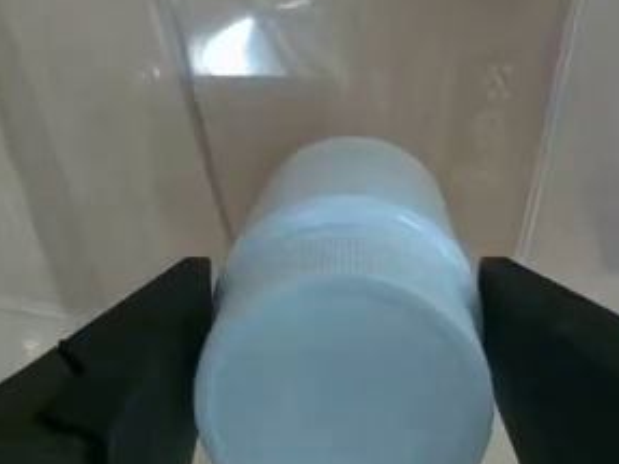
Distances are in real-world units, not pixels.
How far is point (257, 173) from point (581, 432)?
97mm

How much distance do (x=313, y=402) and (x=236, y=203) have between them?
0.07 metres

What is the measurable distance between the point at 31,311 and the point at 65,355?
0.11 metres

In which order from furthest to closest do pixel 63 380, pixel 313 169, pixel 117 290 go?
pixel 117 290 → pixel 313 169 → pixel 63 380

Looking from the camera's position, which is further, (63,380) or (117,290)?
(117,290)

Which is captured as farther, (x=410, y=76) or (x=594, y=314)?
(x=410, y=76)

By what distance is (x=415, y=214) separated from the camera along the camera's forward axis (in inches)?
4.40

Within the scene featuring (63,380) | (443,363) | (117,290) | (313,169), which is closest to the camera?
(63,380)

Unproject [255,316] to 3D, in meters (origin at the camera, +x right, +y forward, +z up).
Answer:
(-0.007, 0.093, -0.011)

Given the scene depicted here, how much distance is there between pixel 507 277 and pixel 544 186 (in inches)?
2.50

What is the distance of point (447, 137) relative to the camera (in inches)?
6.11

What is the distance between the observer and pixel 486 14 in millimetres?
146

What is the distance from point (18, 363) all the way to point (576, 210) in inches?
5.49

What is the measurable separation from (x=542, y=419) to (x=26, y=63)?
0.426 feet

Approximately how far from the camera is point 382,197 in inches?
4.53

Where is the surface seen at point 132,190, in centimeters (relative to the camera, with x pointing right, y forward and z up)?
(-4.1, 16.3, 1.0)

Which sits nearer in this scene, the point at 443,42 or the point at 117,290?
the point at 443,42

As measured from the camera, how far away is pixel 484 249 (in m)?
0.16

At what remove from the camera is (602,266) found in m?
0.16

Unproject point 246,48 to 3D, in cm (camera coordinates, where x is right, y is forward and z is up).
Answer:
(-1.4, 15.1, 4.0)

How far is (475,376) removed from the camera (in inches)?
3.72

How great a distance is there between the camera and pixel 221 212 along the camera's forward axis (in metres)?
0.16

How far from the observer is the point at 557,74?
0.15m
